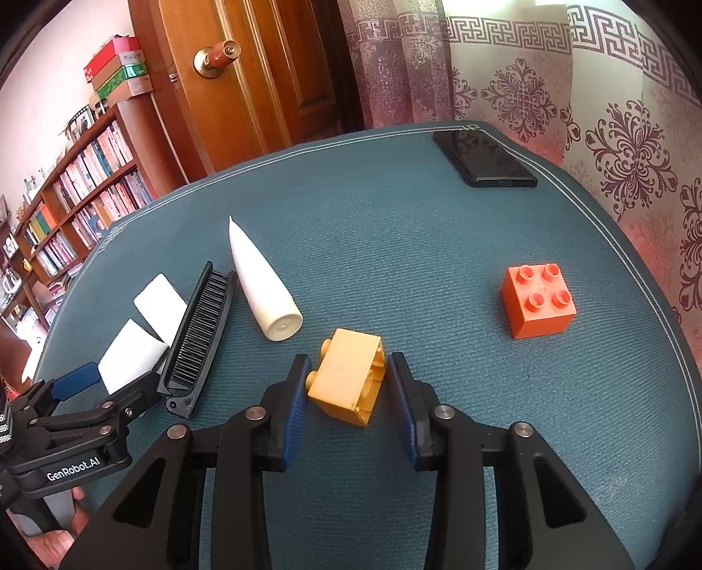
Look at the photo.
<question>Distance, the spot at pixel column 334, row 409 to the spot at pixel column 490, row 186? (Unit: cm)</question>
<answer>22.2 centimeters</answer>
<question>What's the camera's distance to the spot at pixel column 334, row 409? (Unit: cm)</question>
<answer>9.6 centimeters</answer>
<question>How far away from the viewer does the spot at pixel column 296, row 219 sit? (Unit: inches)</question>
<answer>8.8 inches</answer>
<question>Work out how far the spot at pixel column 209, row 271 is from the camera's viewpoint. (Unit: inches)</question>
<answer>6.2 inches</answer>
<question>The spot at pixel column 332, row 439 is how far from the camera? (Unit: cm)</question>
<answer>10.6 centimeters</answer>
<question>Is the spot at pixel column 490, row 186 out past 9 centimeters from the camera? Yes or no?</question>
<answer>yes</answer>
